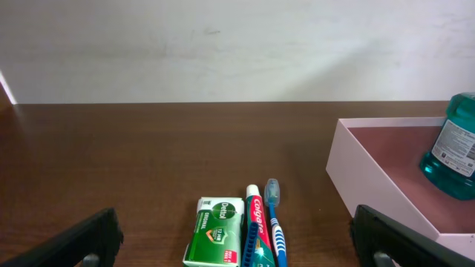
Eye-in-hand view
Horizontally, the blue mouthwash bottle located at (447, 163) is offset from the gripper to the right.
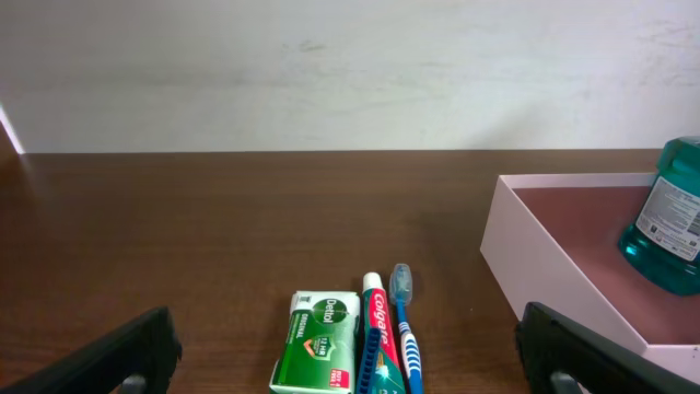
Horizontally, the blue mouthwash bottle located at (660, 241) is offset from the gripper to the right.
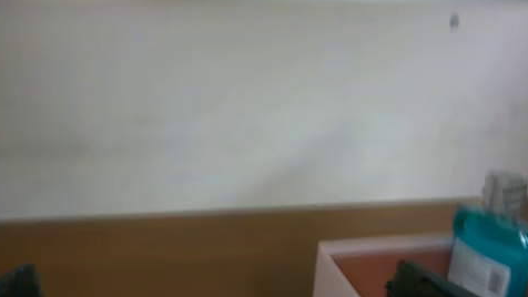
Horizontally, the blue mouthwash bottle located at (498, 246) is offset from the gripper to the right.
